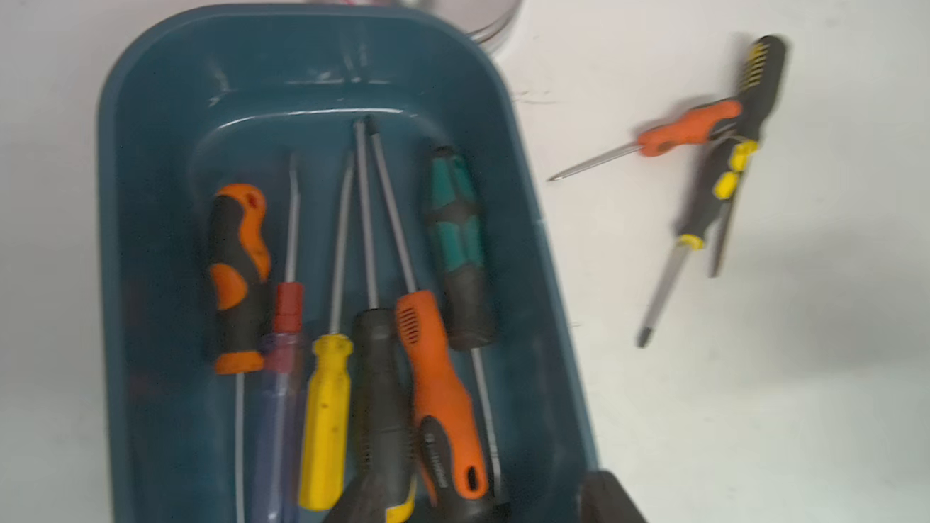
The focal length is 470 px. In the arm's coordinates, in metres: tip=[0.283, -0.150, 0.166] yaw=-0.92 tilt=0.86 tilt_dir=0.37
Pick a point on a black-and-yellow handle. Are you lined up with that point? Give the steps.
Black-and-yellow handle: at (383, 400)
Going straight down, the gripper lands at: (369, 435)
Error right in the image: about 0.006 m
Error up in the image: about 0.013 m
Image right, in the arm's axes = (cos(yaw), sin(yaw)) = (cos(-0.92), sin(-0.92)) = (0.606, -0.796)
Image up, in the arm's axes = (-sin(yaw), cos(yaw)) = (0.796, 0.606)
Move = error right * image right + error up * image up = 0.006 * (0.606, -0.796) + 0.013 * (0.796, 0.606) = (0.014, 0.003) m
New position = tip + move = (0.283, -0.150) + (0.014, 0.003) = (0.297, -0.147) m
Length of the move = sqrt(0.014^2 + 0.003^2) = 0.014 m
Lined up (within 0.02 m)? 0.014 < 0.02, so yes
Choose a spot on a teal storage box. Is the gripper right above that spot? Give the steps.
Teal storage box: at (115, 200)
Going straight down, the gripper lands at: (369, 435)
Error right in the image: about -0.098 m
Error up in the image: about 0.075 m
Image right, in the arm's axes = (cos(yaw), sin(yaw)) = (cos(-0.92), sin(-0.92)) = (0.606, -0.796)
Image up, in the arm's axes = (-sin(yaw), cos(yaw)) = (0.796, 0.606)
Move = error right * image right + error up * image up = -0.098 * (0.606, -0.796) + 0.075 * (0.796, 0.606) = (0.000, 0.123) m
New position = tip + move = (0.283, -0.150) + (0.000, 0.123) = (0.283, -0.027) m
Length of the move = sqrt(0.000^2 + 0.123^2) = 0.123 m
Lined up (within 0.02 m)? 0.123 >= 0.02, so no
